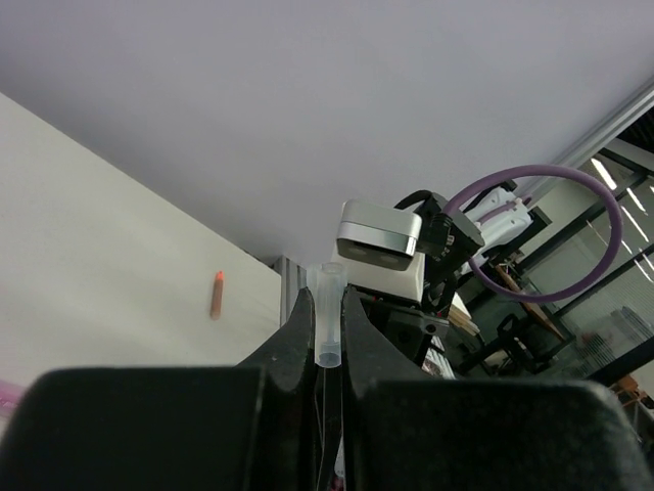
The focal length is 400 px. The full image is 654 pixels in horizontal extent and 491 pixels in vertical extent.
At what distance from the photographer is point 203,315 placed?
1.852ft

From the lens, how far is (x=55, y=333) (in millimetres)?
394

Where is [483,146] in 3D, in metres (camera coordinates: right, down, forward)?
(0.293, -0.195, 0.775)

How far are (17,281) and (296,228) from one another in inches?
19.54

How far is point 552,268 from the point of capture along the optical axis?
422.9 cm

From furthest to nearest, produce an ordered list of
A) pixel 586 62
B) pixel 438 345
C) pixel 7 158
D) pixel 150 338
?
pixel 438 345 > pixel 586 62 > pixel 7 158 > pixel 150 338

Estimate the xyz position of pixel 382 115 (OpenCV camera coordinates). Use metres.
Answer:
(0.090, -0.238, 0.723)

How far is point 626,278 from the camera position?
3911 mm

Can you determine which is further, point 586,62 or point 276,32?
point 586,62

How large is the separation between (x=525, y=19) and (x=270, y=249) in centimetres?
62.1

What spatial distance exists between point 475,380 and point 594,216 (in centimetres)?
492.3

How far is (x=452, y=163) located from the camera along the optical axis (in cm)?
78.8

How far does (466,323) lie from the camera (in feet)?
4.71

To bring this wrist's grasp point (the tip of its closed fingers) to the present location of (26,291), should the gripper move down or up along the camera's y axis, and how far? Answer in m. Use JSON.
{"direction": "down", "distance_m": 0.026}

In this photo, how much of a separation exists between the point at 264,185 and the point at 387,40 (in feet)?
1.10

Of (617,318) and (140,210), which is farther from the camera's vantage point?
(617,318)

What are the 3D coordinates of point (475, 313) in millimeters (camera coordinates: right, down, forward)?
(1652, 769, 4629)

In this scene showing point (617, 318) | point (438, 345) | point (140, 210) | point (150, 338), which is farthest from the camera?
point (617, 318)

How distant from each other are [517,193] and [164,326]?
72.1 cm

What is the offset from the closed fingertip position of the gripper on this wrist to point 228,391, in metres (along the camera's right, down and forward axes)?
(-0.007, -0.006, -0.116)

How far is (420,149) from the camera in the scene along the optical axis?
76.6 cm

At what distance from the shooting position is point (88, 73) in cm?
63.8

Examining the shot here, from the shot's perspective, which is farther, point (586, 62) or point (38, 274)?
point (586, 62)

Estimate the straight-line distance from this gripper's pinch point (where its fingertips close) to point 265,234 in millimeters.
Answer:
692

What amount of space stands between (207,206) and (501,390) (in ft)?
2.60

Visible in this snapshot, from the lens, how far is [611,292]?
12.934 ft

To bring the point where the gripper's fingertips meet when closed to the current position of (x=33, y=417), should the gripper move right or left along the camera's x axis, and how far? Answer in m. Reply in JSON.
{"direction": "left", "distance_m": 0.023}
